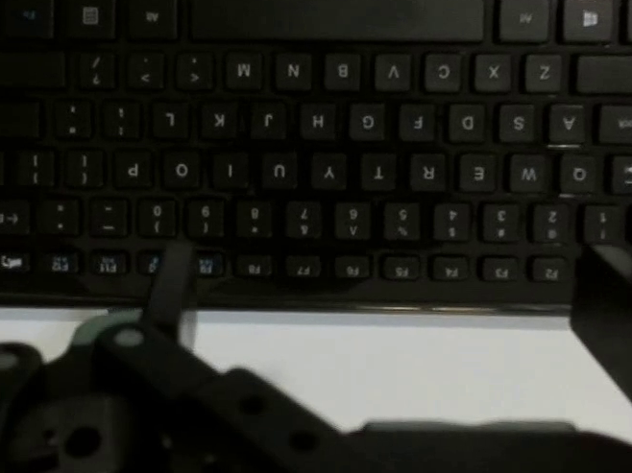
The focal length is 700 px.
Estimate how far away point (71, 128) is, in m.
0.274
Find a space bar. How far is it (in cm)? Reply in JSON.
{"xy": [313, 18], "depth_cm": 26.8}
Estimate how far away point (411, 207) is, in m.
0.271
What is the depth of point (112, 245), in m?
0.279
